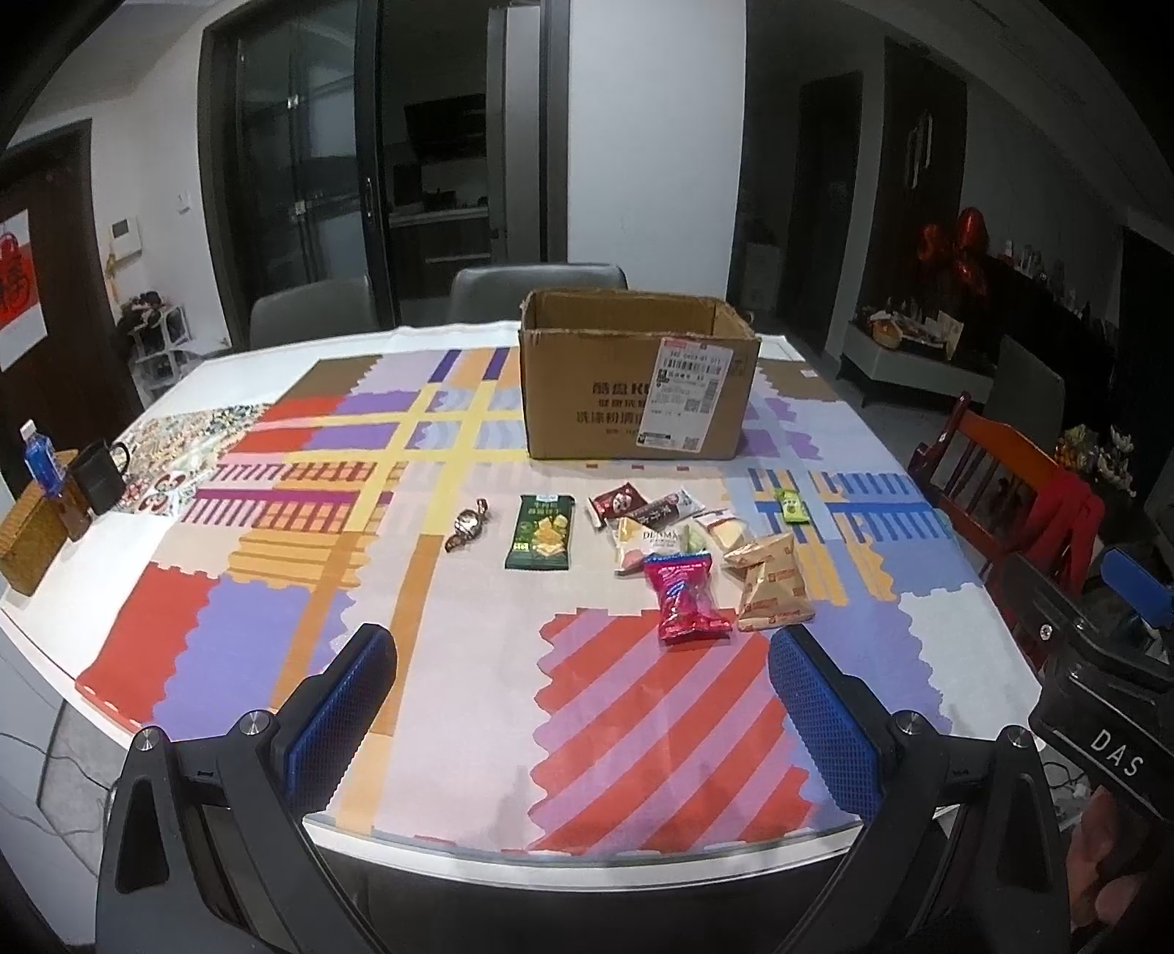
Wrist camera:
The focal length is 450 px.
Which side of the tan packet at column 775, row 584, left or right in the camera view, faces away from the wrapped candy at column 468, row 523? right
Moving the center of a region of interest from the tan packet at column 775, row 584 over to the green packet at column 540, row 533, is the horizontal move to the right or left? left
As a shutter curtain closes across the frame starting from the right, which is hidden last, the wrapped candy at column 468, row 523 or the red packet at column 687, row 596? the wrapped candy
